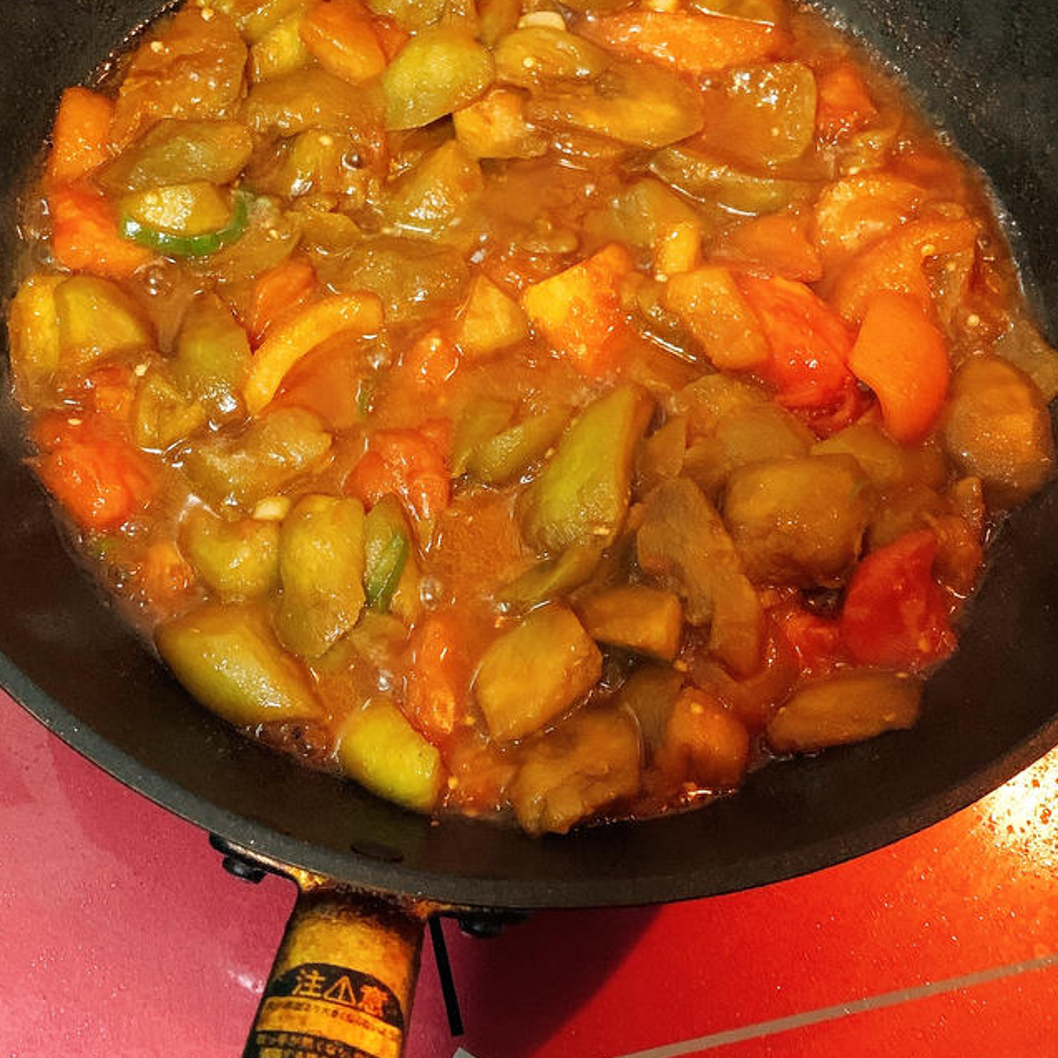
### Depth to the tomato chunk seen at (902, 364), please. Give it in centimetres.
43.6

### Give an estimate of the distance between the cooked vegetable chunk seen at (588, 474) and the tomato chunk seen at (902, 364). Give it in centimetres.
8.3

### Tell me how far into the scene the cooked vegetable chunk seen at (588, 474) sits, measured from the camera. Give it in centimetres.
40.6

